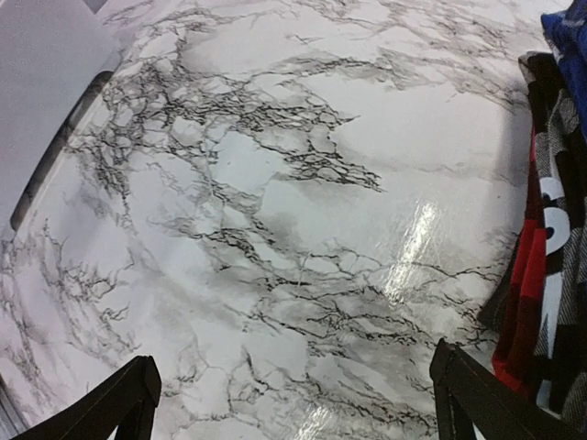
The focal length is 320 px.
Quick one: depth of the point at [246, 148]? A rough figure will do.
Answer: Approximately 9 inches
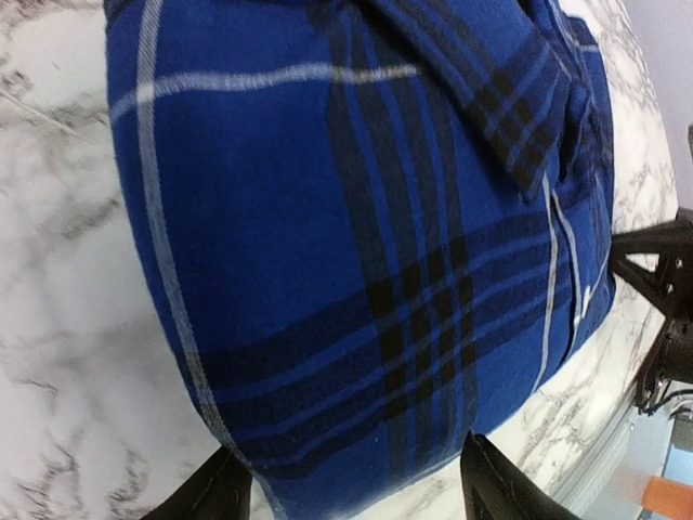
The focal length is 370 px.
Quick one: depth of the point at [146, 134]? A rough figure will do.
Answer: Approximately 3 inches
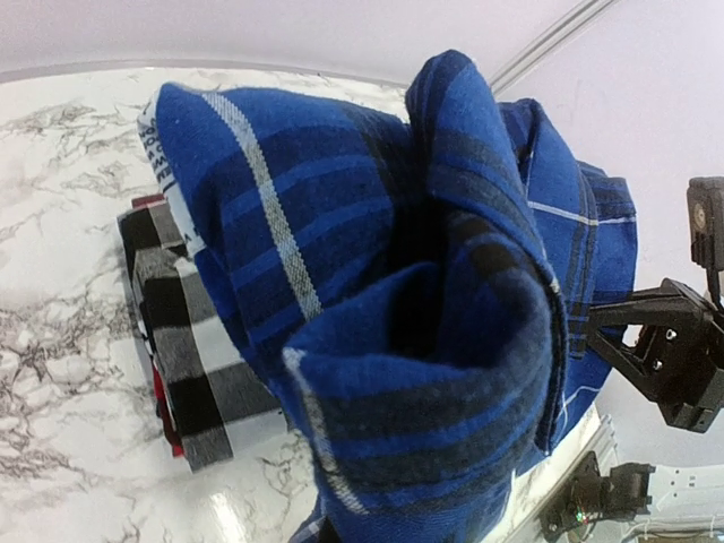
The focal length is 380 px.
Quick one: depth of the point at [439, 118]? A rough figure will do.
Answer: Approximately 3 inches
